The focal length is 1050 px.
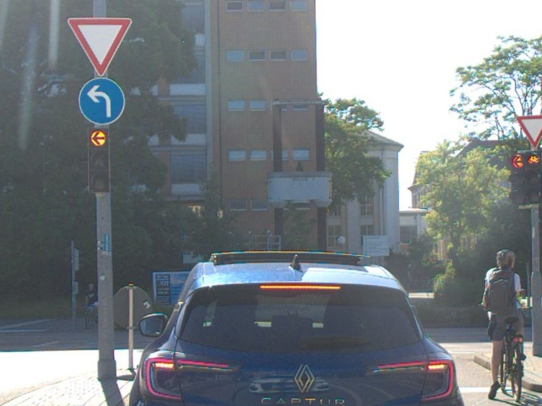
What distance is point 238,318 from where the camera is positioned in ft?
16.4

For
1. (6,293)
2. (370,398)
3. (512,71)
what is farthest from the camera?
(512,71)

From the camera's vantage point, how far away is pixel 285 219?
221 ft

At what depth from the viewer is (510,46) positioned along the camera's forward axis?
6728cm

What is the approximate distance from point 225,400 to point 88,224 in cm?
4851

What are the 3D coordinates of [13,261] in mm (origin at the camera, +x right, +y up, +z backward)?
(-12644, -2770, -51537)

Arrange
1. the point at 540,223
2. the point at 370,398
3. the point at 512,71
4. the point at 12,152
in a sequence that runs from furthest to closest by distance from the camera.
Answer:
1. the point at 512,71
2. the point at 12,152
3. the point at 540,223
4. the point at 370,398

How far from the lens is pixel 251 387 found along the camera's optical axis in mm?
4807

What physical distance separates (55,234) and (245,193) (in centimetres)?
3035

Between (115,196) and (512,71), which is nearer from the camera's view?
(115,196)

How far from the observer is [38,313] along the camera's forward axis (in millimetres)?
50664

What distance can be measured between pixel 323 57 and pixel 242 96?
6.82m

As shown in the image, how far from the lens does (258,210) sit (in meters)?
79.7

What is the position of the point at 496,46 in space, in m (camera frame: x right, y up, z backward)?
(14.54, 9.56, -67.78)

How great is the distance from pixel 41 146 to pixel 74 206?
14.4 ft

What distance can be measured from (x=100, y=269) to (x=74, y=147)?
5.98m

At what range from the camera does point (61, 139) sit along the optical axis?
169 feet

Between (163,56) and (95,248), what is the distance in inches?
415

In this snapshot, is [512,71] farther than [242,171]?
No

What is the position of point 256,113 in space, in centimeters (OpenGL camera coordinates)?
(-113, 646, -8018)

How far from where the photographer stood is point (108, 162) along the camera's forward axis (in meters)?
54.0

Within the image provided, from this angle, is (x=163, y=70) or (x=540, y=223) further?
(x=163, y=70)

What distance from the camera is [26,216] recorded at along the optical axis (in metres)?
51.3
